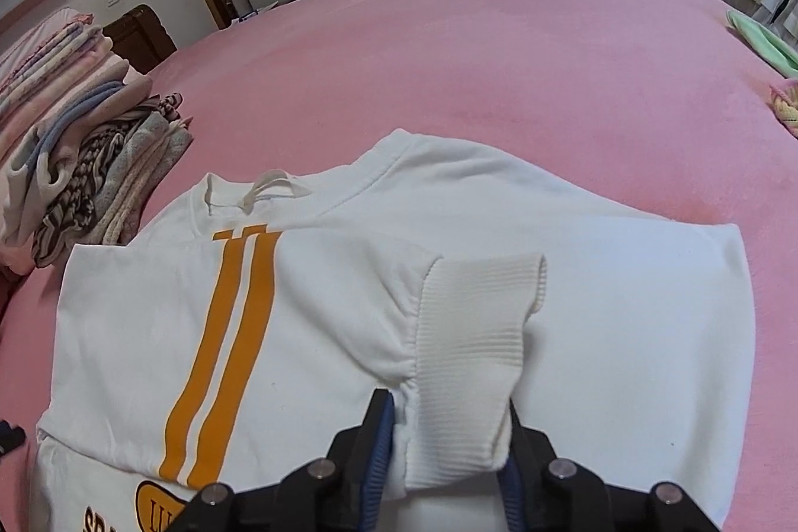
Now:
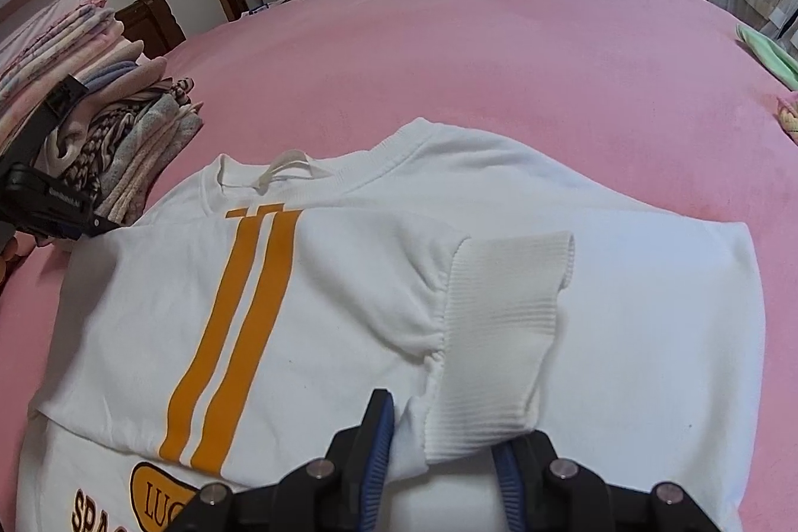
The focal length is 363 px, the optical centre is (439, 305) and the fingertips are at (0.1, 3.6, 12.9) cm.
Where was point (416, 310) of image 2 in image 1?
[387, 336]
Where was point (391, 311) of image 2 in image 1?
[362, 338]
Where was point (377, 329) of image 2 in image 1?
[353, 354]
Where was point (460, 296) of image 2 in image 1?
[431, 321]
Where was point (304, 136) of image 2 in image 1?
[290, 150]
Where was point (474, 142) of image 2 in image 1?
[452, 152]
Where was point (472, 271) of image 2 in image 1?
[442, 295]
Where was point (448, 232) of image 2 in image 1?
[418, 254]
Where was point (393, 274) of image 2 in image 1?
[365, 299]
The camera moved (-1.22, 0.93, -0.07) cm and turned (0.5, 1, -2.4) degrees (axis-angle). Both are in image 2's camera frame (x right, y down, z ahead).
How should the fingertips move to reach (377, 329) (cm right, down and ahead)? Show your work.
Match in image 1: (353, 354)
Lens distortion: small
Without the rotation = (353, 354) rotated by (-0.5, -1, 2.4) degrees = (344, 354)
Parallax in x = 344 − 377 = -33 px
Pixels from centre = 344 − 439 = -95 px
Depth = (focal length × move right − pixels from centre × move ahead) / parallax = (363 × (-1.22) − (-95) × (-0.07)) / (-33) = (-442.86 − 6.65) / (-33) = -449.51 / (-33) = 13.6 cm
Right of the camera = (x − centre x) × depth / focal length = (377 − 439) × 13.6 / 363 = -2.3 cm
Down from the camera = (y − centre y) × depth / focal length = (329 − 305) × 13.6 / 363 = 0.9 cm
From the fingertips = (right, down, depth) − fingertips = (-2.3, 0.9, 13.6) − (0.1, 3.6, 12.9) = (-2.4, -2.7, 0.7) cm
Would the fingertips close on that exact spot? no
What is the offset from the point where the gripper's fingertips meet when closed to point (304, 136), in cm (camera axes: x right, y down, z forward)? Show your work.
Match in image 1: (290, 150)
Lens distortion: too large to triangulate
Estimated depth ≈ 26.0 cm
Right of the camera ≈ -11.1 cm
Down from the camera ≈ -13.9 cm
From the fingertips = (right, down, depth) − fingertips = (-11.1, -13.9, 26.0) − (0.1, 3.6, 12.9) = (-11.2, -17.5, 13.1) cm
Would the fingertips close on that exact spot? no
